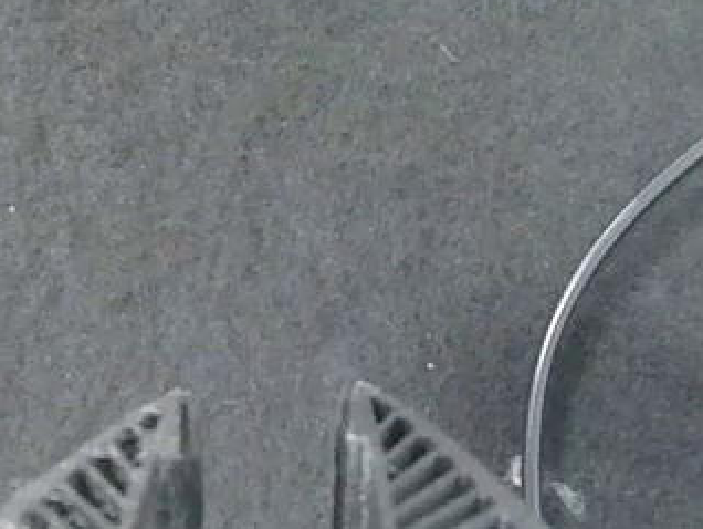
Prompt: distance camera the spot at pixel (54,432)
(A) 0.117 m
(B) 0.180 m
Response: (B)

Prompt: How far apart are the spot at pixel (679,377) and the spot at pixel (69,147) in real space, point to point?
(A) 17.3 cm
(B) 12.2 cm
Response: (B)

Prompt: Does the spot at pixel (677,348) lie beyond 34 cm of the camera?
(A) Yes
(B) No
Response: (B)

